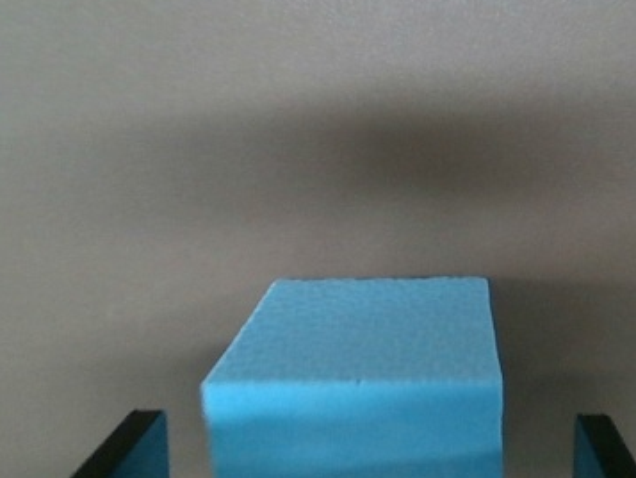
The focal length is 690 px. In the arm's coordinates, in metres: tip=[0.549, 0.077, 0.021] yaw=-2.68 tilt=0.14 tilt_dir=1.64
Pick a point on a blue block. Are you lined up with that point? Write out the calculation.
Blue block: pixel (358, 446)
Going straight down, the gripper lands at: (373, 427)
Gap right in the picture ≈ 0.001 m
Gap up in the picture ≈ 0.018 m, ignoring height (the point only appears below the landing spot because of the viewpoint)
Picture right, in the arm's axes = (cos(yaw), sin(yaw)) = (cos(-2.68), sin(-2.68)) = (-0.895, -0.445)
Picture up, in the arm's axes = (-sin(yaw), cos(yaw)) = (0.445, -0.895)
Move = gap right × picture right + gap up × picture up = 0.001 × (-0.895, -0.445) + 0.018 × (0.445, -0.895) = (0.007, -0.017) m
New position = tip + move = (0.549, 0.077) + (0.007, -0.017) = (0.556, 0.060) m
Distance to move = √(0.007² + (-0.017)²) = 0.018 m
Lined up (within 0.02 m)? 0.018 < 0.02, so yes
